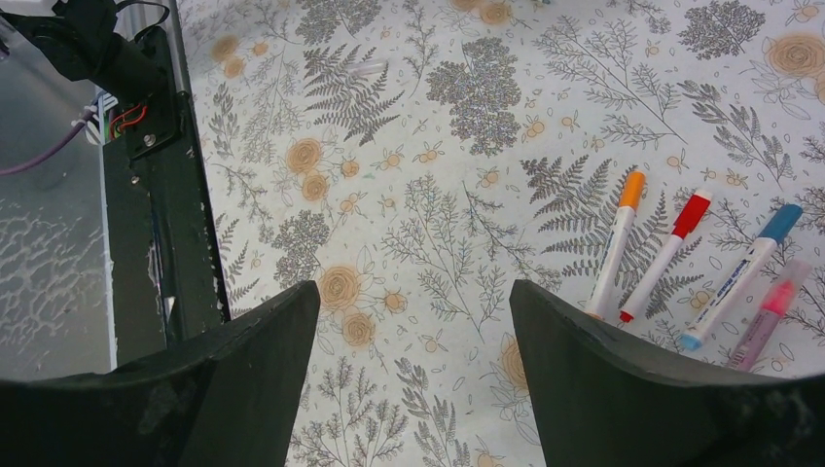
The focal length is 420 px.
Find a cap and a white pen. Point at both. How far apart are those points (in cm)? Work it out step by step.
Cap: pixel (789, 213), depth: about 28.3 cm
White pen: pixel (634, 184), depth: about 31.8 cm
Gap across the image: about 9.1 cm
Depth gap = 31.8 - 28.3 = 3.5 cm
Straight-line distance = sqrt(gap across the image^2 + depth gap^2) = sqrt(9.1^2 + 3.5^2) = 9.7 cm
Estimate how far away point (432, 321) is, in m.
0.34
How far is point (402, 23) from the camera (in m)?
0.45
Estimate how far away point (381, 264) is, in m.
0.36
